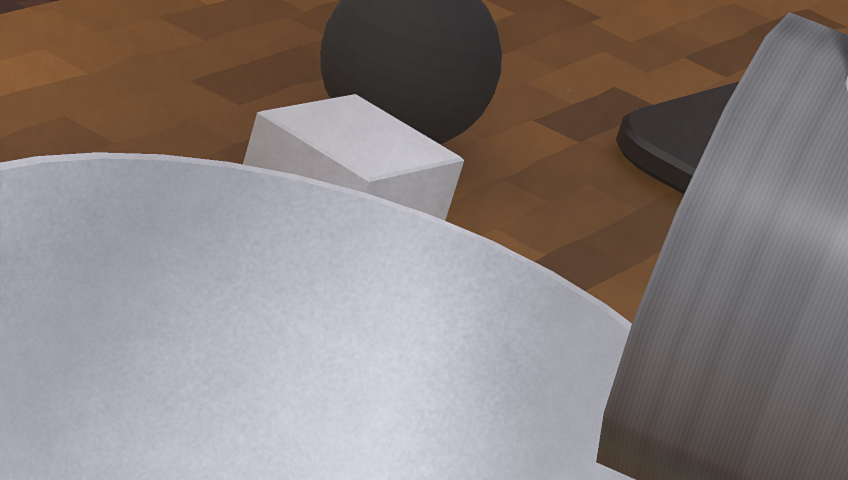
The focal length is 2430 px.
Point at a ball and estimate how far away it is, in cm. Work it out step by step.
Position in the image: (415, 60)
Edges: (321, 72), (500, 72)
Size in the image = 500 - 321 = 179 px
Physical size ~ 5.5 cm
Depth = focal length * physical size / size in the image = 2430 * 5.5 / 179 = 74.7 cm
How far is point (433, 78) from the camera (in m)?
0.733
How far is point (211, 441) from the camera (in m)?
0.555
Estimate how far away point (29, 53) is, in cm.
75.2
